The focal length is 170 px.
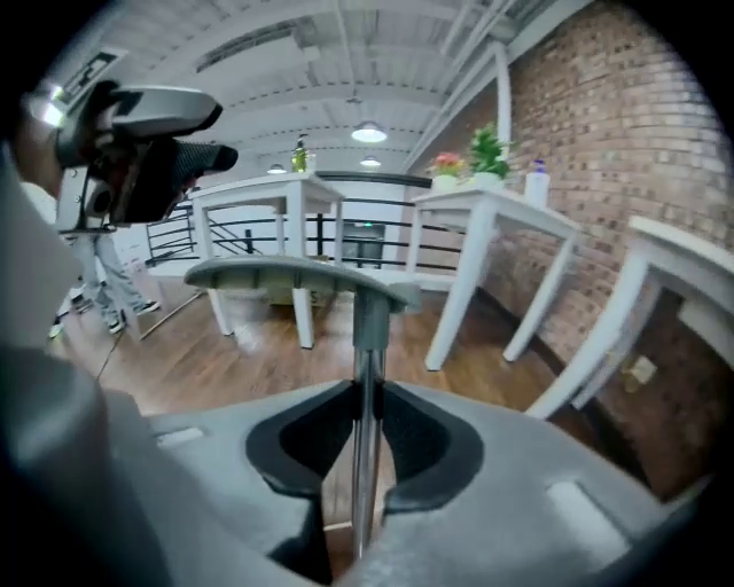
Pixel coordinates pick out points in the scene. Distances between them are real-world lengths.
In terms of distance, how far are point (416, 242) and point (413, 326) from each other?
59.6 centimetres

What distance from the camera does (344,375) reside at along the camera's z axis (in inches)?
27.77

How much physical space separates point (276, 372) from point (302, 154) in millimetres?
896

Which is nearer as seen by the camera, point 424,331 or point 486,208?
point 486,208

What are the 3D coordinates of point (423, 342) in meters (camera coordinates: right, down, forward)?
(0.316, 0.278, 0.938)

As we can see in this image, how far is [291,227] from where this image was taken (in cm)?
56.4

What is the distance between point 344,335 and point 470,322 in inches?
34.93

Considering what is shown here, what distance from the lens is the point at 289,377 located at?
2.153ft

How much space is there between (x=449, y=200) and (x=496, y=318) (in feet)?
3.489

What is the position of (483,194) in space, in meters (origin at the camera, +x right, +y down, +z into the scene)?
(0.335, -0.288, 0.409)

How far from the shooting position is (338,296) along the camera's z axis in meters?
1.384

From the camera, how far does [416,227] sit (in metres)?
1.155

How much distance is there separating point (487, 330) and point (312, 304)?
123.1 centimetres

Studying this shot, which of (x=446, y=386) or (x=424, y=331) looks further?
(x=424, y=331)

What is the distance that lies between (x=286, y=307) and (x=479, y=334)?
1336 mm

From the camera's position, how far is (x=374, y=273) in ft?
5.607

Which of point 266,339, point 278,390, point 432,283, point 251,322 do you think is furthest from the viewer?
point 432,283

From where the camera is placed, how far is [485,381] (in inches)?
26.84

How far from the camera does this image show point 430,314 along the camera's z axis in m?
1.212

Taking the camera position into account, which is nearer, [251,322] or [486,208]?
[486,208]

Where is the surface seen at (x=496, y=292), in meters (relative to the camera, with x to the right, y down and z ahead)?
(1.128, -0.003, 1.327)

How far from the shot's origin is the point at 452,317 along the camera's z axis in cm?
61.1

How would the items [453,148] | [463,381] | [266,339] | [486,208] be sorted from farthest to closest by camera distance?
[453,148] → [266,339] → [463,381] → [486,208]
